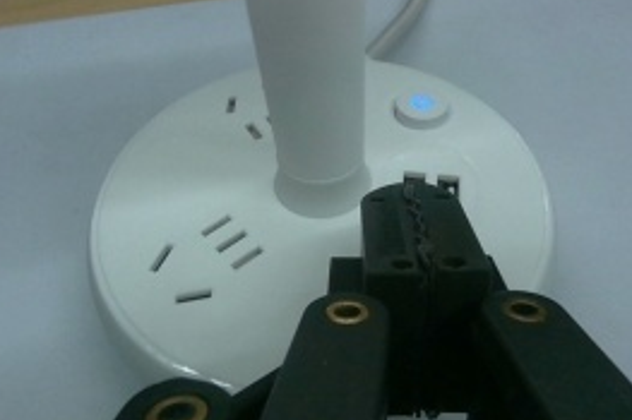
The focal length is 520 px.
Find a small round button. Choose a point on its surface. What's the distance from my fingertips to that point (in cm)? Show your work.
Where the fingertips would meet: pixel (400, 246), depth ≈ 11.4 cm
Small round button: pixel (421, 106), depth ≈ 15.0 cm
Forward = object depth - fingertip depth = 15.0 - 11.4 = 3.6 cm
Right of the fingertips ≈ 0.9 cm
Down from the fingertips ≈ -3.8 cm
Total distance = √(forward² + right² + down²) = √(3.6² + 0.9² + (-3.8)²) = 5.3 cm
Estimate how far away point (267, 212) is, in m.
0.129
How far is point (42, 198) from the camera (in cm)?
17.4
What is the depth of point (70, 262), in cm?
15.7
